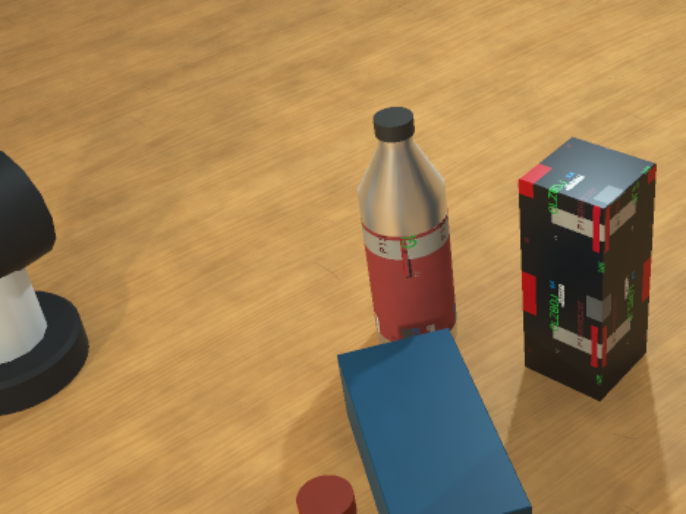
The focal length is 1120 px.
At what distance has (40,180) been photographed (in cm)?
123.0

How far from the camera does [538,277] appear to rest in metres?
0.827

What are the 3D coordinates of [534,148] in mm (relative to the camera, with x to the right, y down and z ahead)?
(200, -113, 1159)

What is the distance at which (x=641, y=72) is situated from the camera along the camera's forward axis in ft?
4.134

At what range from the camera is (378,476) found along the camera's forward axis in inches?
28.89

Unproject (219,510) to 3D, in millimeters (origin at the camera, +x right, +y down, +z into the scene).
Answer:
(-90, 186, 816)

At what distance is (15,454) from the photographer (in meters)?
0.892

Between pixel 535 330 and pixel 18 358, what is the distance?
0.424 meters

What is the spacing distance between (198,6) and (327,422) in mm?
851

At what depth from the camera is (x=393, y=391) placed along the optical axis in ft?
2.616

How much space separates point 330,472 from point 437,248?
0.190 metres

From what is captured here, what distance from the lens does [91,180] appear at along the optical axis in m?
1.217

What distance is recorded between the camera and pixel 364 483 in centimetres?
81.8

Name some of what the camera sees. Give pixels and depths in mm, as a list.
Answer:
- box [436, 467]: 733 mm
- bottle [406, 233]: 845 mm
